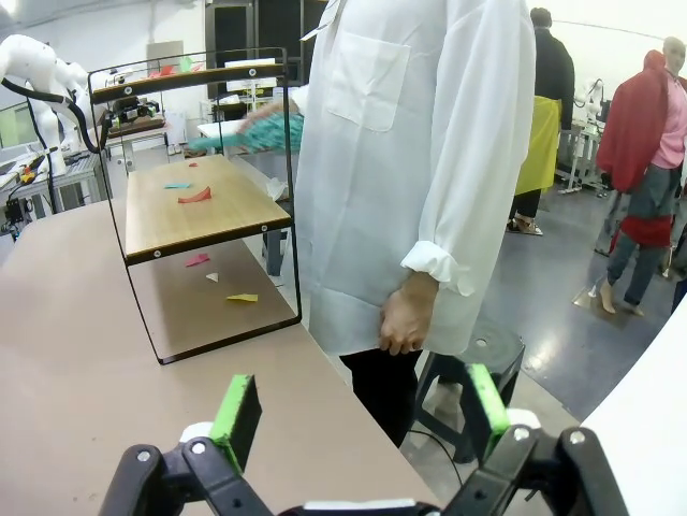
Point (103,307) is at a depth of 564 mm.
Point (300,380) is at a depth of 454 mm.
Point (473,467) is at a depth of 1173 mm.
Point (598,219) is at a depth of 3054 mm.
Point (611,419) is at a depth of 371 mm.
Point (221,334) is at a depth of 521 mm.
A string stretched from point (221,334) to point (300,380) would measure 143 mm.
